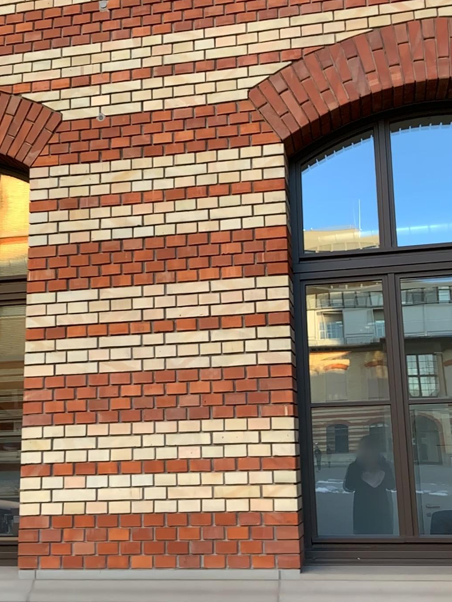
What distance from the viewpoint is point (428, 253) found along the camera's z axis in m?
3.97

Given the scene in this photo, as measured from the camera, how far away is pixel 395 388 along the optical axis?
3869mm

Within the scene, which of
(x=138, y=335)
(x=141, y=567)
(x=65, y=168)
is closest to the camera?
(x=141, y=567)

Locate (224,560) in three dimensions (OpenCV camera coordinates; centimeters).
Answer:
(-1, 135, 362)

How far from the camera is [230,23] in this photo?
4268 mm

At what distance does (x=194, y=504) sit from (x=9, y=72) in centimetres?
293

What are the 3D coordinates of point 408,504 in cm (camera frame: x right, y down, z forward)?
(99, 110, 374)

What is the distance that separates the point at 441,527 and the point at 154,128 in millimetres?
2794

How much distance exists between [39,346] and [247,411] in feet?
4.23

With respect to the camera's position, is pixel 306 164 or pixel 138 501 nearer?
pixel 138 501

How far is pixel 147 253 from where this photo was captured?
4.06 m

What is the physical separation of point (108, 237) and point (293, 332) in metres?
1.23

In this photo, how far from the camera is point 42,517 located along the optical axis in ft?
12.7

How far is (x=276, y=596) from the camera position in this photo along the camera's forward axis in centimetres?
347

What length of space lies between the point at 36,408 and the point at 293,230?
180 cm

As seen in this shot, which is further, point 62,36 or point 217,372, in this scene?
point 62,36

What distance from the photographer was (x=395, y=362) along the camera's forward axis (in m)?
3.90

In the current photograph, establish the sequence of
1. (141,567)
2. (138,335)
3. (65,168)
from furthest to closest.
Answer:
(65,168)
(138,335)
(141,567)

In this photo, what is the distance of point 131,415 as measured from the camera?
3.89m

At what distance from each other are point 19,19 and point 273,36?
1.68 meters

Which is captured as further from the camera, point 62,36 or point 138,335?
point 62,36

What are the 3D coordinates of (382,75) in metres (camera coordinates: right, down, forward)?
(0.89, -1.28, 3.98)

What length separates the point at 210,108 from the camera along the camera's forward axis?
4.18m
